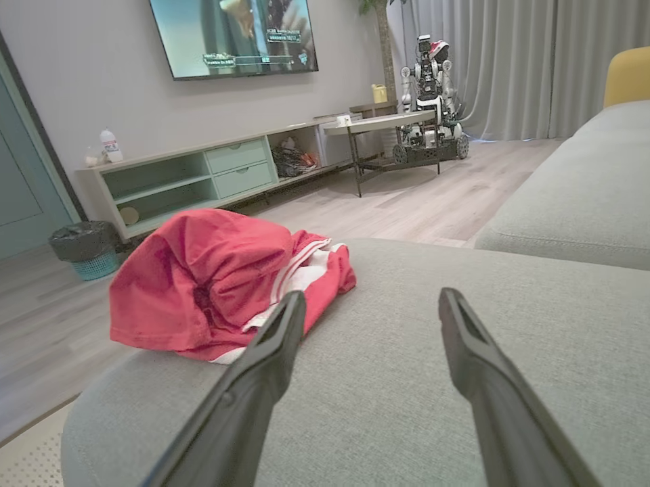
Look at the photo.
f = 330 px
| the surface at (519, 88) distance from the wall-mounted screen at (234, 34) | 8.5 ft. |
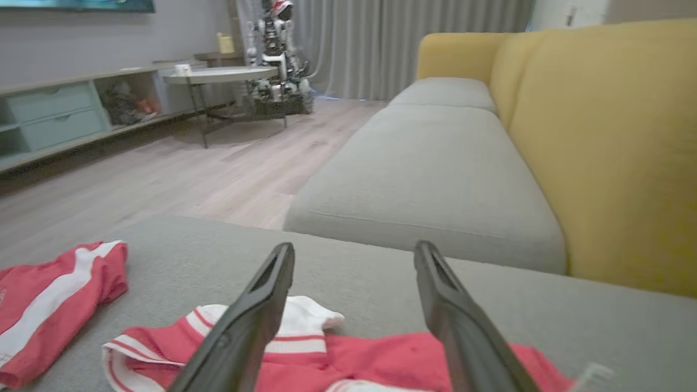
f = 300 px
| the surface at (494, 389) distance from the surface at (323, 372) | 0.6 ft. |
